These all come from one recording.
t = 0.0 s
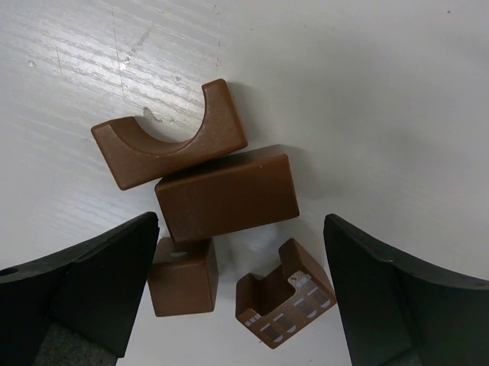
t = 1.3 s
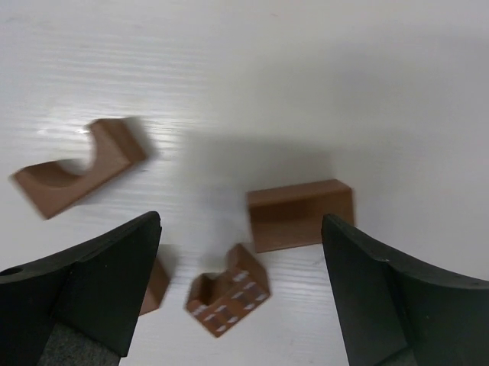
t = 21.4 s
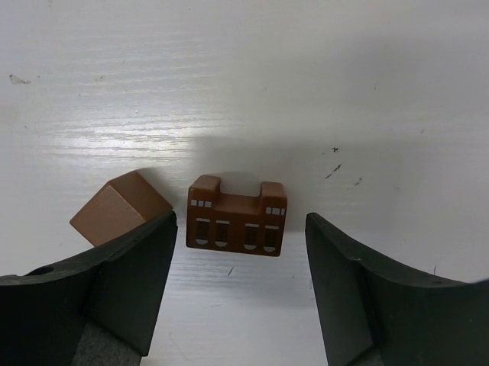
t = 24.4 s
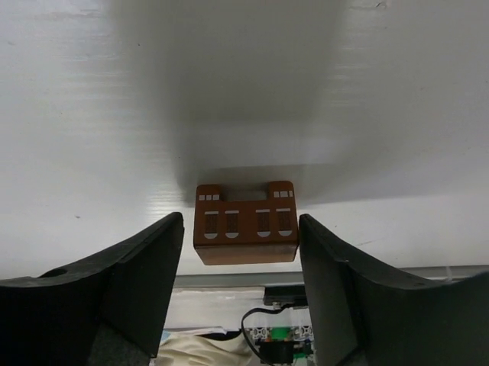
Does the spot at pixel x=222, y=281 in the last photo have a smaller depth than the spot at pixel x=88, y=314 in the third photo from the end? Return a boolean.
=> false
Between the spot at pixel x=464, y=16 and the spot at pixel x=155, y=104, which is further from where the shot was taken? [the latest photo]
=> the spot at pixel x=155, y=104
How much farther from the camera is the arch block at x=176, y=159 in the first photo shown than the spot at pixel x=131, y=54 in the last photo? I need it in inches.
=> 2 inches
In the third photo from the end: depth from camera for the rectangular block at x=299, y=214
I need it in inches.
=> 7 inches
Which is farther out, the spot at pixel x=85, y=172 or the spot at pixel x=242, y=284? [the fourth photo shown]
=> the spot at pixel x=242, y=284
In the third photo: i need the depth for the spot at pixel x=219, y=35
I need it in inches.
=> 6 inches
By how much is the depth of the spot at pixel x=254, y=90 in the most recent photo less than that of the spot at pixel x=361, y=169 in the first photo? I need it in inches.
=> 3 inches
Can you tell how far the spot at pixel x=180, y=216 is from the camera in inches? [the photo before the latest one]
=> 7 inches
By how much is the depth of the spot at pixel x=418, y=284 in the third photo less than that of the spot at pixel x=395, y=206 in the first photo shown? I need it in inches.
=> 4 inches
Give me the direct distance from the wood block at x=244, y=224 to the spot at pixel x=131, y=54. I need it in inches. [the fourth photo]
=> 3 inches
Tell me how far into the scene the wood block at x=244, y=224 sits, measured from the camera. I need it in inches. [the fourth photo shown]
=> 5 inches
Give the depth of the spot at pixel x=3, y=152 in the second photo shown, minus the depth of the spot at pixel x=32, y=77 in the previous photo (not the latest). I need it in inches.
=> 1 inch
